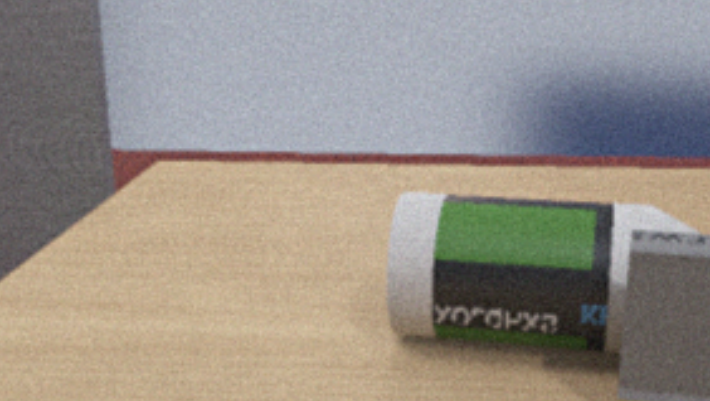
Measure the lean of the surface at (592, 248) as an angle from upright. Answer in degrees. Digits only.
40
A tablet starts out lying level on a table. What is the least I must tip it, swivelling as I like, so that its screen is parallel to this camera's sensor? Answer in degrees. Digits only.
76
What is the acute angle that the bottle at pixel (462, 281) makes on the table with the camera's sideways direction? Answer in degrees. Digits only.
14
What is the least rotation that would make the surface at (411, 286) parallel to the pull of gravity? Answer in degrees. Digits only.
1
